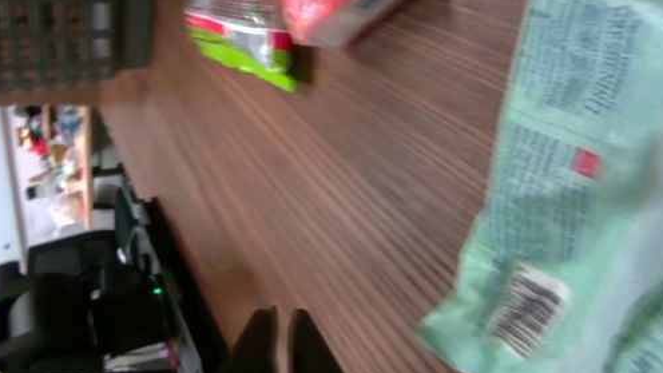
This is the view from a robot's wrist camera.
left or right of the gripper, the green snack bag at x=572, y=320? Right.
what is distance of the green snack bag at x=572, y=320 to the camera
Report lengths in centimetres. 10 centimeters.
